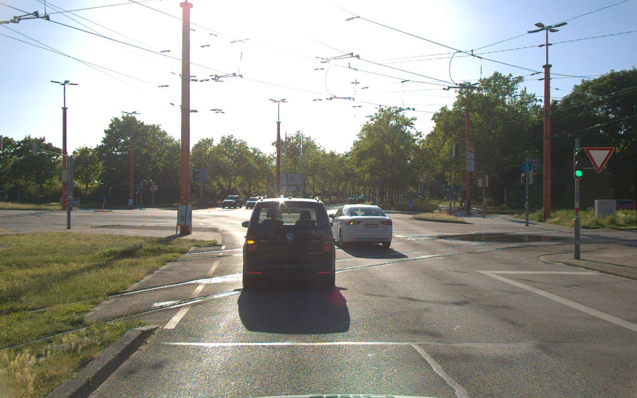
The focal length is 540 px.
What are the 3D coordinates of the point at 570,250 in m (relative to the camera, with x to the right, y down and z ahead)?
(8.73, 1.86, 18.98)

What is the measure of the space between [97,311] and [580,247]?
704 inches

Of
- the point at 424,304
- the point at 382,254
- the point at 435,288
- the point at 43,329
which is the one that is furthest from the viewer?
the point at 382,254

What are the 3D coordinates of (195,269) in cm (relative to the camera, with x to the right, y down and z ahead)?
(-303, 166, 1265)

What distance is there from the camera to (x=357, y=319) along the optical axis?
23.7 ft

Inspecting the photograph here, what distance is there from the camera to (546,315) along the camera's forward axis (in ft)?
25.2

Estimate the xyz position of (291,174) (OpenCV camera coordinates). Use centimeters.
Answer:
(-432, -271, 7268)

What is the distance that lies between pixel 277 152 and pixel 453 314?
57162 millimetres

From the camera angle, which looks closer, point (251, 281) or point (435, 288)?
point (251, 281)

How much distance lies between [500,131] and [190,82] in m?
52.7

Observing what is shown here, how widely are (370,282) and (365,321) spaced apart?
13.6ft

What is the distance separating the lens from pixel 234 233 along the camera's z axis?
25585mm

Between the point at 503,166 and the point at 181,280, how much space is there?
73.9 meters

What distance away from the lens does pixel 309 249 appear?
9087 mm

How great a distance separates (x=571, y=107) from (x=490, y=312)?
5552cm

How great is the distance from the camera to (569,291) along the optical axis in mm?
10129

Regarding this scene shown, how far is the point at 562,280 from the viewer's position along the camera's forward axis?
11.6m

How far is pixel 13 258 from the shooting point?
13.0 metres

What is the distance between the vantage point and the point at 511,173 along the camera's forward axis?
251 feet

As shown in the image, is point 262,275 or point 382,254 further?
point 382,254

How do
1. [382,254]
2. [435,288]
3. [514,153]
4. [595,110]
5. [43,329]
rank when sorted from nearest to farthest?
[43,329]
[435,288]
[382,254]
[595,110]
[514,153]

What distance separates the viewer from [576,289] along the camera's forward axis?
1038 cm

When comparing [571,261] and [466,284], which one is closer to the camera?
[466,284]
